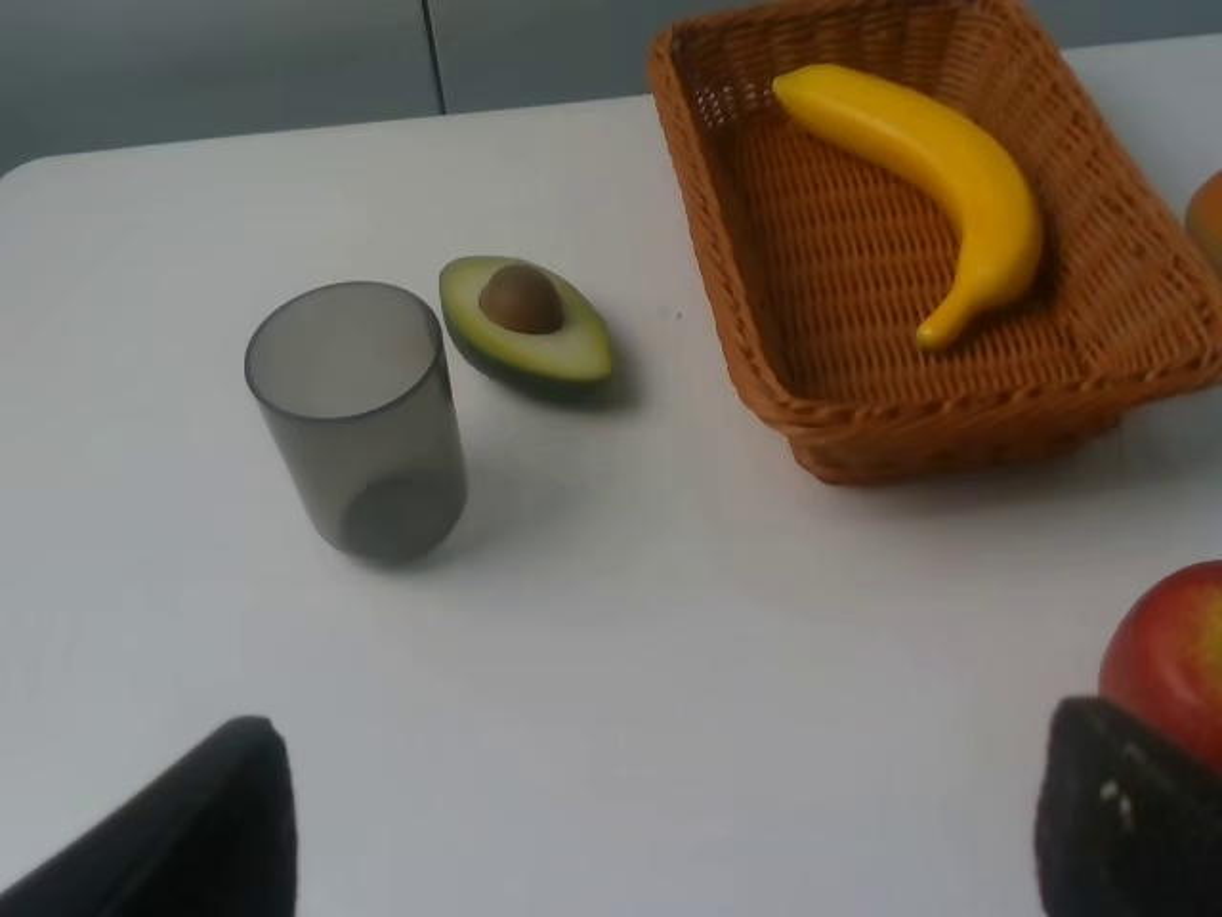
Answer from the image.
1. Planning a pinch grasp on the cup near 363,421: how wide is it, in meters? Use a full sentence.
The cup near 363,421 is roughly 0.07 m across.
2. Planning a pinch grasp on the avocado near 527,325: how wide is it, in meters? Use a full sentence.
The avocado near 527,325 is roughly 0.05 m across.
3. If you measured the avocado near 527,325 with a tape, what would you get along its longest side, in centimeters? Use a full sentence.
The true length of the avocado near 527,325, not its pixel size, is 8 cm.
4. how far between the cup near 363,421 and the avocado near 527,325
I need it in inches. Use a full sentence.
Between the cup near 363,421 and the avocado near 527,325, the distance is 5 in.
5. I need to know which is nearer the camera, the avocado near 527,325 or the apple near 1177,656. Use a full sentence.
In the depth comparison of the avocado near 527,325 and the apple near 1177,656, the closer one is the apple.
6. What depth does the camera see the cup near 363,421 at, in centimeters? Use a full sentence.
In this image, the depth of the cup near 363,421 is roughly 40 cm.
